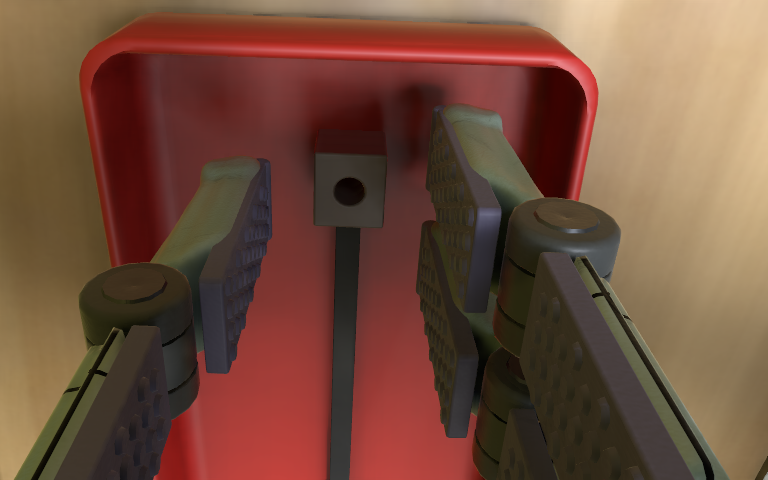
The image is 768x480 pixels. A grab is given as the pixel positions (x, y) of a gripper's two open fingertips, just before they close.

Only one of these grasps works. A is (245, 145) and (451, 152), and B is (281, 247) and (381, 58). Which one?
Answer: A

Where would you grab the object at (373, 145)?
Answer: [[265, 167], [430, 169]]

